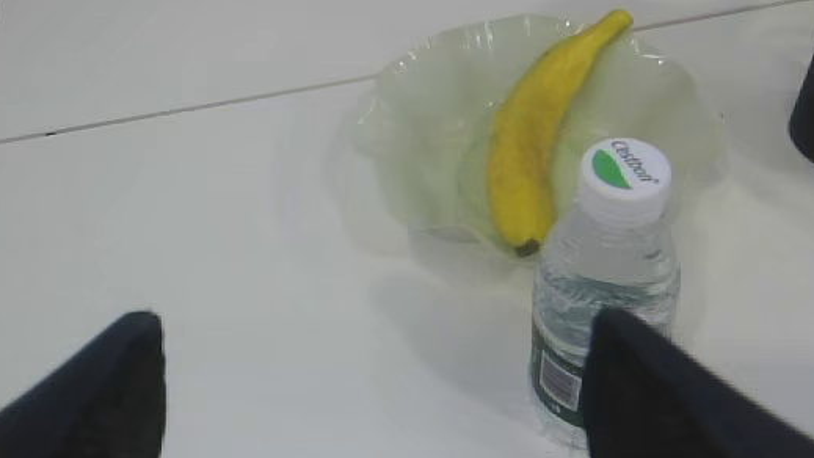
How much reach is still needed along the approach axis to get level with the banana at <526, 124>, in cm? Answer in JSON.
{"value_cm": 36.9}

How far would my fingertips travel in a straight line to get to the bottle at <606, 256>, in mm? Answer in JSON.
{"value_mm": 201}

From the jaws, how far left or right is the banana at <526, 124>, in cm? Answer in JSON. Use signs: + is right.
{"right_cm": 10.2}

